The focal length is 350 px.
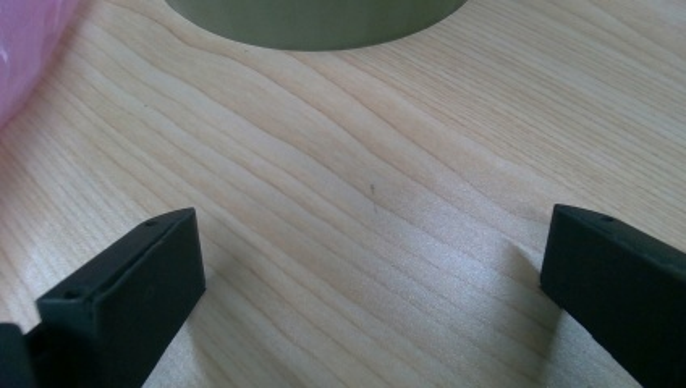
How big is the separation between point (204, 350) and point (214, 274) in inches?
0.76

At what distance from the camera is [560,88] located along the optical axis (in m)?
0.13

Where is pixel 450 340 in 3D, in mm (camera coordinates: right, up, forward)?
(27, -37, 89)

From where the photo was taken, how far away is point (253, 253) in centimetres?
10.0

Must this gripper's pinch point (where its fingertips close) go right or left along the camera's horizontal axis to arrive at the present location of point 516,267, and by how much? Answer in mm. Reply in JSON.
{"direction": "right", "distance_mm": 40}

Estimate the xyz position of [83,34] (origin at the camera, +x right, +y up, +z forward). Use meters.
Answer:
(-0.104, 0.064, 0.140)

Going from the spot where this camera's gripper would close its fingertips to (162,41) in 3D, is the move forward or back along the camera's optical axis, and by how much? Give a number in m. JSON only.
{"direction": "forward", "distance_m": 0.026}

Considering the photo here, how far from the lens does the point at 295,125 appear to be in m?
0.12

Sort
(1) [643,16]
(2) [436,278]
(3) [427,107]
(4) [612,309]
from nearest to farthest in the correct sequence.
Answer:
(4) [612,309] < (2) [436,278] < (3) [427,107] < (1) [643,16]

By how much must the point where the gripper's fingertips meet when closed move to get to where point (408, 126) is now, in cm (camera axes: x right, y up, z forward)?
(1.4, 2.9, 0.7)

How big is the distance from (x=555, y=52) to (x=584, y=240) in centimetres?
9.6

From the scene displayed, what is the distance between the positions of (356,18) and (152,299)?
10.9cm

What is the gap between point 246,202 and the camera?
107 millimetres

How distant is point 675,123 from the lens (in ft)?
0.39

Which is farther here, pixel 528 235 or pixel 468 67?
pixel 468 67

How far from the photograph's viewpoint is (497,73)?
13.0 cm

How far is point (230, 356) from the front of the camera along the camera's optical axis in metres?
0.09

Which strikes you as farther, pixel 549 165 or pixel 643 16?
pixel 643 16

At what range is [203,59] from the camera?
134 mm

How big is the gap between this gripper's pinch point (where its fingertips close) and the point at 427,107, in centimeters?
4.4

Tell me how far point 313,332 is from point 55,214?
8.6cm

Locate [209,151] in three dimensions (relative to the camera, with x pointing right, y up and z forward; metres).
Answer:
(-0.043, 0.014, 0.115)

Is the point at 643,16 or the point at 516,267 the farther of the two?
the point at 643,16

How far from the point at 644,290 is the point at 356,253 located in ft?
0.20

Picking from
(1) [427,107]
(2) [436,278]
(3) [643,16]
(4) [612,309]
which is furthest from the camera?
(3) [643,16]

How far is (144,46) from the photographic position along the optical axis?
138 millimetres

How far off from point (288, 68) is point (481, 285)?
9.9 centimetres
